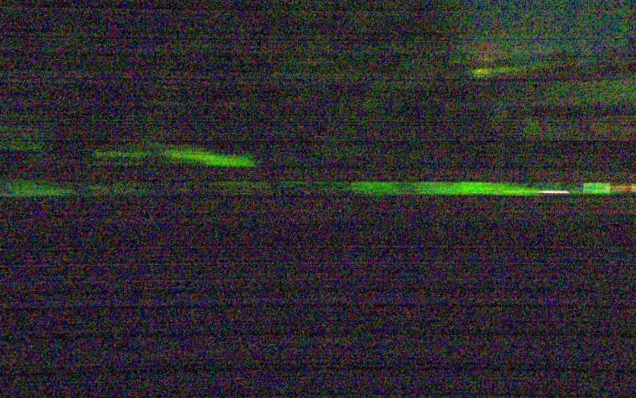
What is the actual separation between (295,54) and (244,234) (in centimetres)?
1635

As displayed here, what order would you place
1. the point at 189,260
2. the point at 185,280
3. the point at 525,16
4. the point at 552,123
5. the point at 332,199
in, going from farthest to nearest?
1. the point at 552,123
2. the point at 525,16
3. the point at 332,199
4. the point at 189,260
5. the point at 185,280

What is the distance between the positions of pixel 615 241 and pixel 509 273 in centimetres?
414

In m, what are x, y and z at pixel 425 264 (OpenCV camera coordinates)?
(1.39, 0.80, 9.60)

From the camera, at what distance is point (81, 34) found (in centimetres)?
2410

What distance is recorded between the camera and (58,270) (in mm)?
8661

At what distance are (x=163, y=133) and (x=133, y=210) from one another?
2144 centimetres

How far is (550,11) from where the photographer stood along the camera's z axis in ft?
132

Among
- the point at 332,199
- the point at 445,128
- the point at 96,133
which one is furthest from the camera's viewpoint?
the point at 445,128

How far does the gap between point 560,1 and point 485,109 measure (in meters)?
8.17

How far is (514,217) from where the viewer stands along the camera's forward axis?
41.1 ft

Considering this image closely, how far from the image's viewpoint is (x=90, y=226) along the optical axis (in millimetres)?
9963

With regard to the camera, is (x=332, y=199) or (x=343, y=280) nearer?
(x=343, y=280)

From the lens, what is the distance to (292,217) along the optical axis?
10.4 m

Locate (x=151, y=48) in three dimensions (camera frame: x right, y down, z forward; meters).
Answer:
(-5.57, -4.93, 25.88)

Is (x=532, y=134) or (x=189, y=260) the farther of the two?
(x=532, y=134)

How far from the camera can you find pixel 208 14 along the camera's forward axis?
2475cm

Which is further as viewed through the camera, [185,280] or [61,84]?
[61,84]

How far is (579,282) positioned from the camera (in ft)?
26.7

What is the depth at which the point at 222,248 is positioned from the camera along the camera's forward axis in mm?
9922

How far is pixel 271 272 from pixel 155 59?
23.9 meters

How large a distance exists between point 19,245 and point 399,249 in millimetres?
4858

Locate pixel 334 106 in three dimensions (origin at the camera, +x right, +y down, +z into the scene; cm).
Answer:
(75, -371, 3112)
